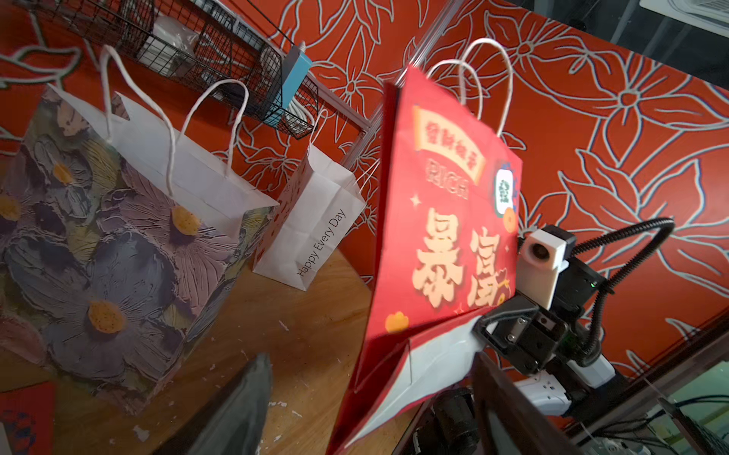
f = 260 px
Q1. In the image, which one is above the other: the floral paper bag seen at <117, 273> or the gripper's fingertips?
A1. The floral paper bag seen at <117, 273>.

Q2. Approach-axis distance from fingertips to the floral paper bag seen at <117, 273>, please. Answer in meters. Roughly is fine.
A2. 0.13m.

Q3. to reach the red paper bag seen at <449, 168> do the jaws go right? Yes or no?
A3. Yes.

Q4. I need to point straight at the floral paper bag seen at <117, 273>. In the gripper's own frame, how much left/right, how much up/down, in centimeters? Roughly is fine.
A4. Left: 24cm / down: 7cm.

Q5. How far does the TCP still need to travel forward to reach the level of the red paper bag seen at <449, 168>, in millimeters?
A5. 101mm.

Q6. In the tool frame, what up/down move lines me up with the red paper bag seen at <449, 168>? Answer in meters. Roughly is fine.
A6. Up: 0.04m.

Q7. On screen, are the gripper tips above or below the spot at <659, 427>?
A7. Above.

